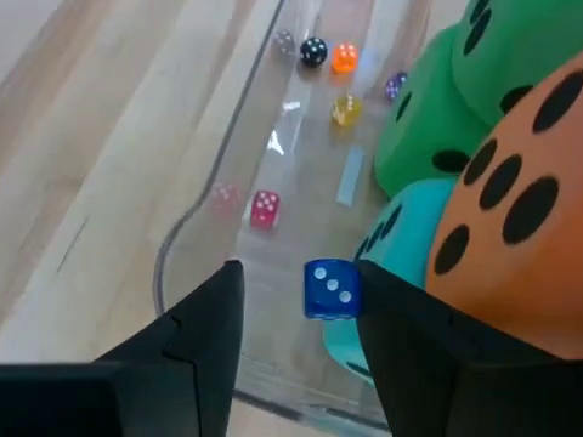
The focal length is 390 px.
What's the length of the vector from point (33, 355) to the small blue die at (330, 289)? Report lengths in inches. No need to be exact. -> 7
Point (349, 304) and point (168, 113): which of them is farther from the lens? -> point (168, 113)
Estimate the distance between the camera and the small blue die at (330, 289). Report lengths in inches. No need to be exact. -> 4
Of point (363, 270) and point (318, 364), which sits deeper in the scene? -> point (318, 364)
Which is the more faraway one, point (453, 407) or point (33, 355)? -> point (33, 355)
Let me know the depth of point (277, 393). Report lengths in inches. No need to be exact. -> 8
